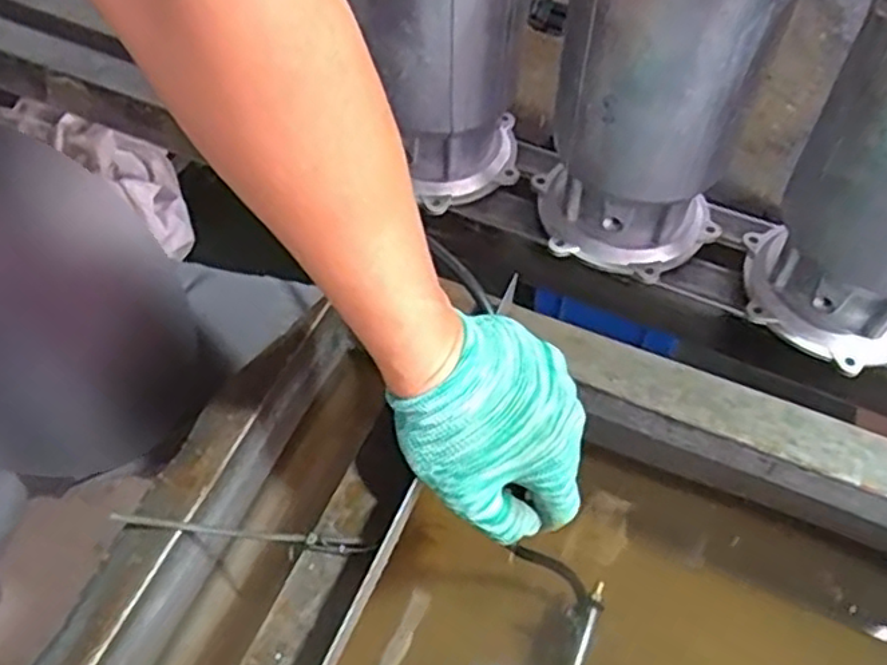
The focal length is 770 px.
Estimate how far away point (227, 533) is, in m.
0.436
